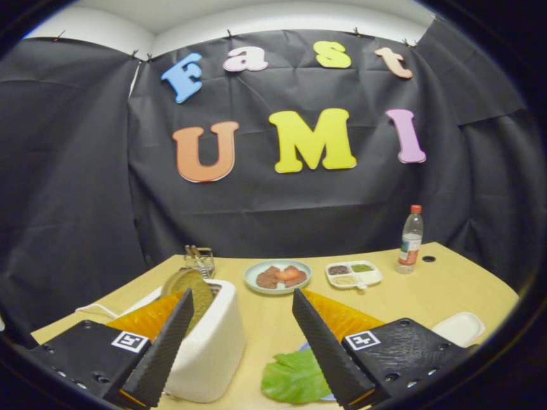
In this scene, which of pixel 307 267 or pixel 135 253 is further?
pixel 135 253

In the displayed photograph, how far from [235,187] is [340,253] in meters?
0.584

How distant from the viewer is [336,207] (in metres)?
0.853

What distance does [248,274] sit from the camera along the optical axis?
0.614 metres

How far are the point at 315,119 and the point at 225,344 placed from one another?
942 mm

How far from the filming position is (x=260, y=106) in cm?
84.2

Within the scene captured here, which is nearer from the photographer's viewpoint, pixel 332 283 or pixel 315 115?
pixel 332 283

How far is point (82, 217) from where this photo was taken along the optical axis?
57.1cm

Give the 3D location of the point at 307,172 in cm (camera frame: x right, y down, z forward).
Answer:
(14.6, -15.8, 86.0)

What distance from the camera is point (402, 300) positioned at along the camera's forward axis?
0.384m

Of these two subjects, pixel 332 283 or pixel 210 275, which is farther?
pixel 210 275

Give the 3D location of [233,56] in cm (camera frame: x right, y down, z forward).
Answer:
(-18.1, -92.3, 79.8)

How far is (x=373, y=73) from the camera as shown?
746 millimetres

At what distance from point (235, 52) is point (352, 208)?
110.1cm

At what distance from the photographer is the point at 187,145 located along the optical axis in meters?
0.872

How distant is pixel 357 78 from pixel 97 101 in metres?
1.323

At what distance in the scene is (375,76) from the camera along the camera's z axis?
2.454 ft
